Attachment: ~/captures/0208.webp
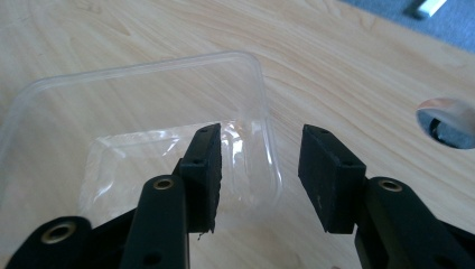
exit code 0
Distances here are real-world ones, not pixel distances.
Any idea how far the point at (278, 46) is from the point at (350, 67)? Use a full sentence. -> The Euclidean distance from the point at (278, 46) to the point at (350, 67) measures 76mm.
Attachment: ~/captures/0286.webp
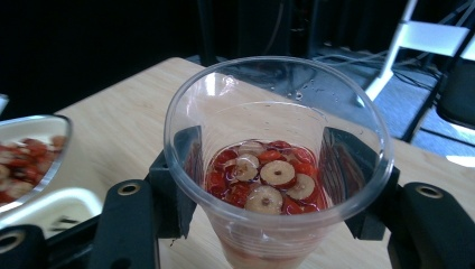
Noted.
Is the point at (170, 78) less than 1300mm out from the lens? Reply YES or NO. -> YES.
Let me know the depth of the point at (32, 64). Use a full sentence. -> The point at (32, 64) is at a depth of 1076mm.
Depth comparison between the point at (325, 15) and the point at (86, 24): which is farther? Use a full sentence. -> Looking at the point at (325, 15) and the point at (86, 24), the one further back is the point at (325, 15).
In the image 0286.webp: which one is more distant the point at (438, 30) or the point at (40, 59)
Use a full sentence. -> For the point at (438, 30) versus the point at (40, 59), the deeper object is the point at (438, 30).
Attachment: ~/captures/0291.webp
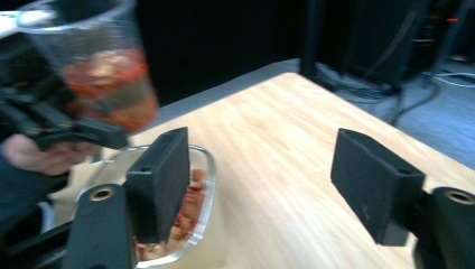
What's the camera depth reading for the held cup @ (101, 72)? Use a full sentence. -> From where the picture was taken, the held cup @ (101, 72) is about 180mm away.
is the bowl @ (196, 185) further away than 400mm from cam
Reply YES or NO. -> NO.
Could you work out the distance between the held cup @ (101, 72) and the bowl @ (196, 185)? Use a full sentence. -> The distance from the held cup @ (101, 72) to the bowl @ (196, 185) is 151mm.
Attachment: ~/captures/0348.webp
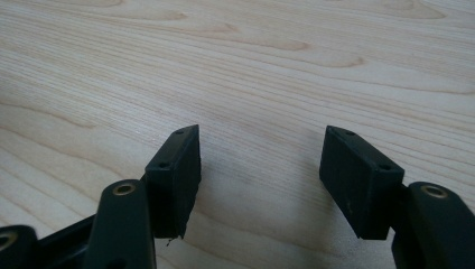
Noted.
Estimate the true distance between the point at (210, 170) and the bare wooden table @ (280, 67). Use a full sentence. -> The 3D distance between the point at (210, 170) and the bare wooden table @ (280, 67) comes to 74mm.
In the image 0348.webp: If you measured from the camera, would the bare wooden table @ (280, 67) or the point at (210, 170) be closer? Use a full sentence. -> Out of the bare wooden table @ (280, 67) and the point at (210, 170), closest to the camera is the point at (210, 170).
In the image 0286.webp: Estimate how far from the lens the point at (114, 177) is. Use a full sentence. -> Relative to the camera, the point at (114, 177) sits at a depth of 386mm.
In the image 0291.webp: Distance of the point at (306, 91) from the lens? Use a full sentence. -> The estimated depth of the point at (306, 91) from the camera is 594mm.
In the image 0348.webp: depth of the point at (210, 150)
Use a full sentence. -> The depth of the point at (210, 150) is 117mm.
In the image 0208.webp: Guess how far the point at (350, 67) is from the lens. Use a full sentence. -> The distance from the camera to the point at (350, 67) is 236mm.
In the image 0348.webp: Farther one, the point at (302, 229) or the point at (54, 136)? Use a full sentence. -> Of the point at (302, 229) and the point at (54, 136), the more remote from the camera is the point at (54, 136).
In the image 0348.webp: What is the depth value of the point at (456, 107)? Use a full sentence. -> The point at (456, 107) appears at a camera distance of 128mm.
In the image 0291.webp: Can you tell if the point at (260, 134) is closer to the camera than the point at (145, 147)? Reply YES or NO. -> NO.
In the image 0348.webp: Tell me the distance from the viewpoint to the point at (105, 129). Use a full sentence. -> The scene depth at the point at (105, 129) is 123mm.
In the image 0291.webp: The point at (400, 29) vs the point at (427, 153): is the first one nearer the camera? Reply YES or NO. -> NO.
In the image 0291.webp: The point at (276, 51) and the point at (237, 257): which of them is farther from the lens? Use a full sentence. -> Of the point at (276, 51) and the point at (237, 257), the one with the larger depth is the point at (276, 51).
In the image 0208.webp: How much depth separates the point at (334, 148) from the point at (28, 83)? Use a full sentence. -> Seen from the camera, the point at (28, 83) lies further off than the point at (334, 148) by about 184mm.
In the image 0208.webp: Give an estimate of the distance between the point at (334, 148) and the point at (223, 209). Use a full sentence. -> The 3D distance between the point at (334, 148) and the point at (223, 209) comes to 118mm.
